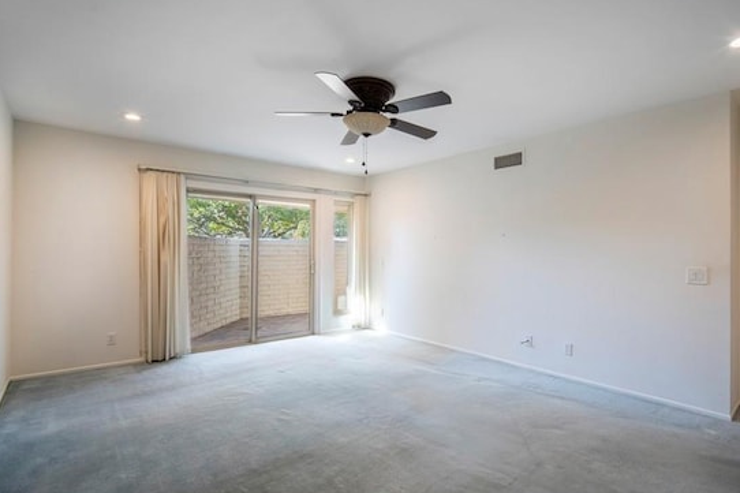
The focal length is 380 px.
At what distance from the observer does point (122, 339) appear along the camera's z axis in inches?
182

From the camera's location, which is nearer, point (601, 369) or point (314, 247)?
point (601, 369)

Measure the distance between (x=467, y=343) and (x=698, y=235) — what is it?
9.09 feet

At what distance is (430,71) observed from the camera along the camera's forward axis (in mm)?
2745

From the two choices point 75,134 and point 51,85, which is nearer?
point 51,85

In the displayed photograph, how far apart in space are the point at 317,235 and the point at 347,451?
4053 mm

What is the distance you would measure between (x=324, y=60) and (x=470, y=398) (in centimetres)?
304

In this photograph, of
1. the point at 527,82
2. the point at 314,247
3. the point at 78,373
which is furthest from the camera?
the point at 314,247

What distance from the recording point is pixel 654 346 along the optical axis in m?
3.27

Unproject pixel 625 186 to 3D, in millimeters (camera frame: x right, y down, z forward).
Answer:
(2445, -571, 3473)

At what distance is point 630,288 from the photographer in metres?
3.44

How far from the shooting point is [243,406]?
3.31 m

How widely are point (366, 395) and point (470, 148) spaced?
321 centimetres

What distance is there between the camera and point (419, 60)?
2.59m

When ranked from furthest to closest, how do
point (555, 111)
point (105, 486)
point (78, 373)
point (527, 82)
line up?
point (78, 373)
point (555, 111)
point (527, 82)
point (105, 486)

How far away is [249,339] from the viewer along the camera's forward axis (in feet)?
18.3

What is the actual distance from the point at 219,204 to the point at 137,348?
209cm

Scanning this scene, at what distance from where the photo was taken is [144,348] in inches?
185

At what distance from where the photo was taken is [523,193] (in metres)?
4.32

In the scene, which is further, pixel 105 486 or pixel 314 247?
pixel 314 247

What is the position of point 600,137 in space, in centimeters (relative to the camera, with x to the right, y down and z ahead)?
(230, -108, 365)

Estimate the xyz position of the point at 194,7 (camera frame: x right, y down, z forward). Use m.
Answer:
(-0.95, -1.30, 2.13)

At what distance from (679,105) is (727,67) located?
633 millimetres
